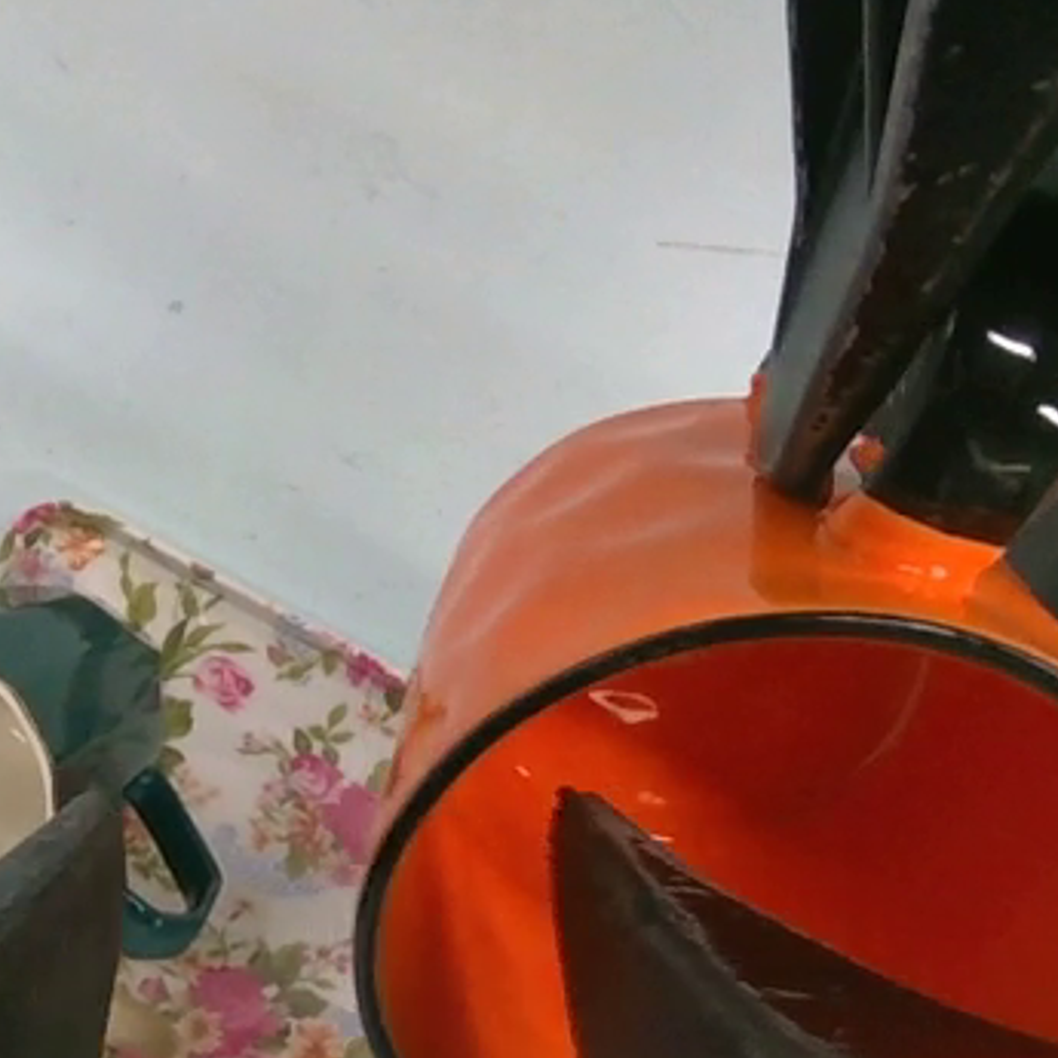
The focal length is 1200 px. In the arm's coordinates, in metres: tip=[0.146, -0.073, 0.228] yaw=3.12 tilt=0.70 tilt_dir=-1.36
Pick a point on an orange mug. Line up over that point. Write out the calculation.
Orange mug: pixel (590, 639)
Where the gripper would land: (490, 593)
Offset right in the picture: about 0.029 m
Offset up in the picture: about 0.028 m, after correcting for the viewing angle (in raw pixels, the point is below the landing spot)
Picture right, in the arm's axes = (cos(yaw), sin(yaw)) = (cos(3.12), sin(3.12)) = (-1.000, 0.022)
Picture up, in the arm's axes = (-sin(yaw), cos(yaw)) = (-0.022, -1.000)
Move = offset right * picture right + offset up * picture up = 0.029 * (-1.000, 0.022) + 0.028 * (-0.022, -1.000) = (-0.030, -0.027) m
Target = tip + move = (0.146, -0.073) + (-0.030, -0.027) = (0.116, -0.100) m
Length of the move = sqrt((-0.030)^2 + (-0.027)^2) = 0.040 m
Lined up already (within 0.02 m)? 0.040 >= 0.02, so no
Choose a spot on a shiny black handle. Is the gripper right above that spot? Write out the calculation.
Shiny black handle: pixel (976, 421)
Where the gripper would land: (490, 593)
Offset right in the picture: about 0.063 m
Offset up in the picture: about 0.048 m
Picture right, in the arm's axes = (cos(yaw), sin(yaw)) = (cos(3.12), sin(3.12)) = (-1.000, 0.022)
Picture up, in the arm's axes = (-sin(yaw), cos(yaw)) = (-0.022, -1.000)
Move = offset right * picture right + offset up * picture up = 0.063 * (-1.000, 0.022) + 0.048 * (-0.022, -1.000) = (-0.064, -0.047) m
Target = tip + move = (0.146, -0.073) + (-0.064, -0.047) = (0.082, -0.120) m
Length of the move = sqrt((-0.064)^2 + (-0.047)^2) = 0.079 m
Lined up (within 0.02 m)? 0.079 >= 0.02, so no
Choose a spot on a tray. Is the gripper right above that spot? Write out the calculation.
Tray: pixel (283, 734)
Where the gripper would land: (490, 593)
Offset right in the picture: about -0.065 m
Offset up in the picture: about -0.045 m
Picture right, in the arm's axes = (cos(yaw), sin(yaw)) = (cos(3.12), sin(3.12)) = (-1.000, 0.022)
Picture up, in the arm's axes = (-sin(yaw), cos(yaw)) = (-0.022, -1.000)
Move = offset right * picture right + offset up * picture up = -0.065 * (-1.000, 0.022) + (-0.045) * (-0.022, -1.000) = (0.066, 0.044) m
Target = tip + move = (0.146, -0.073) + (0.066, 0.044) = (0.212, -0.029) m
Length of the move = sqrt(0.066^2 + 0.044^2) = 0.079 m
Lined up (within 0.02 m)? 0.079 >= 0.02, so no
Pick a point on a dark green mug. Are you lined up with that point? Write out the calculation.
Dark green mug: pixel (81, 682)
Where the gripper would land: (490, 593)
Offset right in the picture: about -0.100 m
Offset up in the picture: about -0.015 m
Picture right, in the arm's axes = (cos(yaw), sin(yaw)) = (cos(3.12), sin(3.12)) = (-1.000, 0.022)
Picture up, in the arm's axes = (-sin(yaw), cos(yaw)) = (-0.022, -1.000)
Move = offset right * picture right + offset up * picture up = -0.100 * (-1.000, 0.022) + (-0.015) * (-0.022, -1.000) = (0.100, 0.013) m
Target = tip + move = (0.146, -0.073) + (0.100, 0.013) = (0.246, -0.060) m
Length of the move = sqrt(0.100^2 + 0.013^2) = 0.101 m
Lined up (within 0.02 m)? 0.101 >= 0.02, so no
